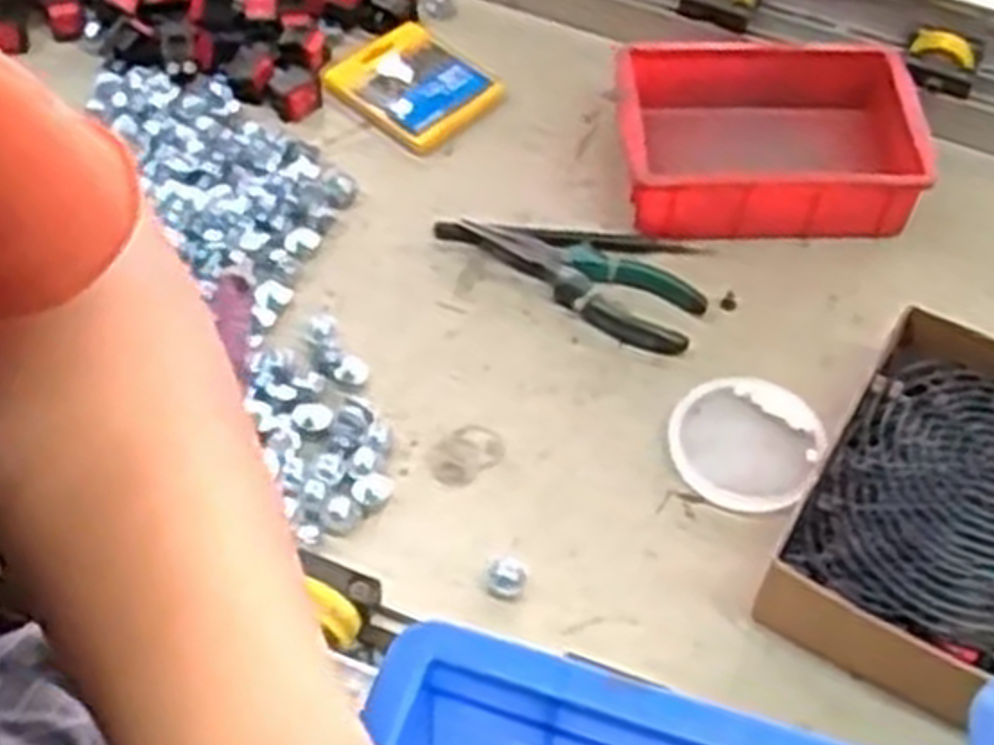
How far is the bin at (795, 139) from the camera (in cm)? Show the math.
Endpoints: (620, 139), (932, 139)
Physical size ≈ 21.0 cm
Size in pixels = 932 - 620 = 312 px
Focal length ≈ 1350 px
Depth = focal length × physical size / size in pixels = 1350 × 21.0 / 312 = 90.9 cm
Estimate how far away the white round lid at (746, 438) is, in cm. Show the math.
Endpoints: (666, 446), (828, 446)
Physical size ≈ 9.4 cm
Size in pixels = 828 - 666 = 162 px
Depth = focal length × physical size / size in pixels = 1350 × 9.4 / 162 = 78.3 cm
